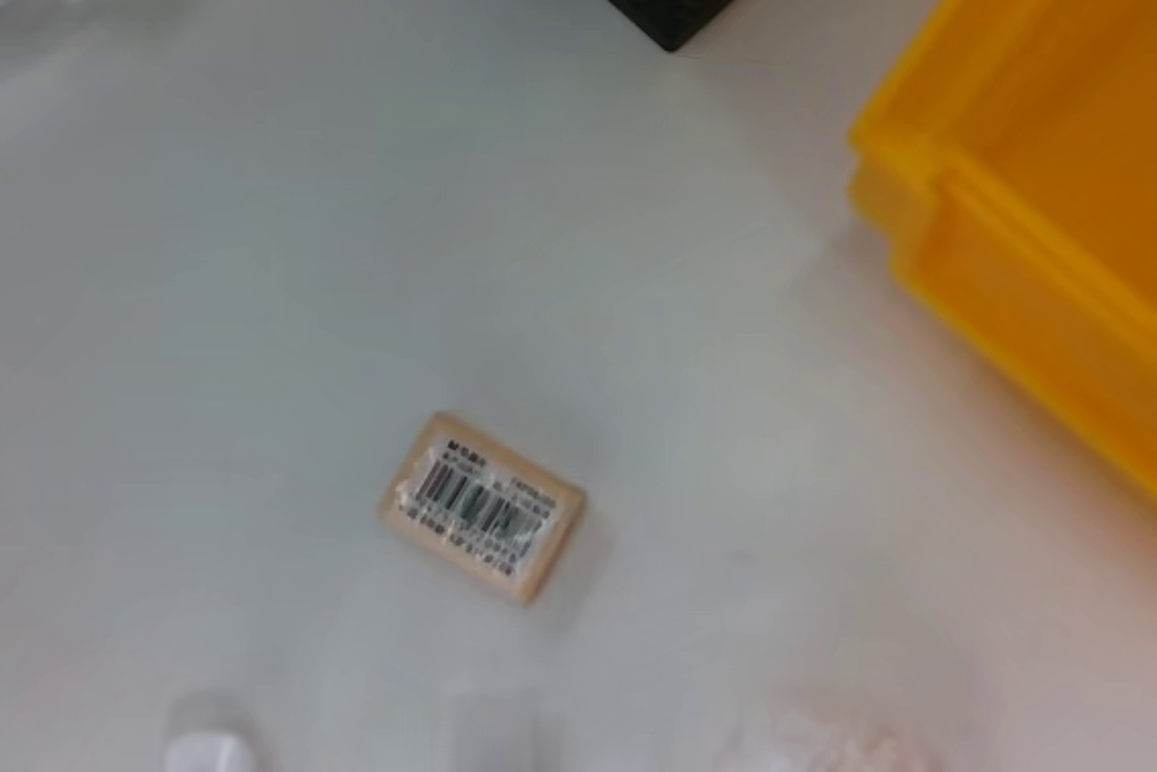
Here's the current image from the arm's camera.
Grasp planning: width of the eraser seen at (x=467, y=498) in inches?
0.9 inches.
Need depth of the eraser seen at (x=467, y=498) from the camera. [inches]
8.6 inches.
